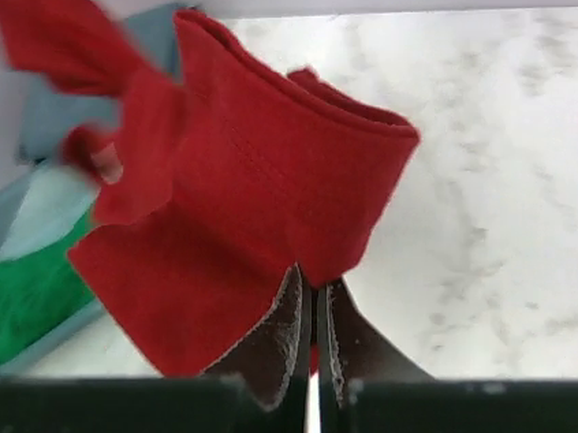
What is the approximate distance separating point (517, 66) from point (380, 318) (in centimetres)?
34.7

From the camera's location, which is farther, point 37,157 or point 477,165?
point 37,157

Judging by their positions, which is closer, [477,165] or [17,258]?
[477,165]

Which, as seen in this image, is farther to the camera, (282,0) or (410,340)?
(282,0)

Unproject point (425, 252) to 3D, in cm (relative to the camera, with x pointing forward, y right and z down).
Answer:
(58.9, 15.3, 4.0)

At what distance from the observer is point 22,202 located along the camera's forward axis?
0.88m

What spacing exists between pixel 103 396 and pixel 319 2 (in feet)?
2.70

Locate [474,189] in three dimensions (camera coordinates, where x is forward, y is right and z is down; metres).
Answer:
(0.593, 0.211, -0.031)

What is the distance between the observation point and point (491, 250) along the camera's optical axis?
563 mm

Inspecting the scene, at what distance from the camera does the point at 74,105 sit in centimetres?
76.7

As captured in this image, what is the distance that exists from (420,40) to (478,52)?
8.1cm

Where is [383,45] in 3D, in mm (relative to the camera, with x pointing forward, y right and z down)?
(710, 128, -231)

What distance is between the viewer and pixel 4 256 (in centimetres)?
85.1

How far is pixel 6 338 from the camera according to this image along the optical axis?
0.73 meters

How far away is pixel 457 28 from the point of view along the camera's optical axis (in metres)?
0.68

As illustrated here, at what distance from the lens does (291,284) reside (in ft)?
0.42

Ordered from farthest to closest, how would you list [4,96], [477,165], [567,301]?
[4,96]
[477,165]
[567,301]

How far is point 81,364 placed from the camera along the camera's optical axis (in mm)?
700

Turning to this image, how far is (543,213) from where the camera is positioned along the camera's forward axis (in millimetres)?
556

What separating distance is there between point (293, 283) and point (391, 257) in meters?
0.49

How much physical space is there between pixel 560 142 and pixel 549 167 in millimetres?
33

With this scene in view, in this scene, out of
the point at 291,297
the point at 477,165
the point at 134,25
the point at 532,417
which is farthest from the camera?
the point at 134,25

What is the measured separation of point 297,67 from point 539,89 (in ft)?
1.06
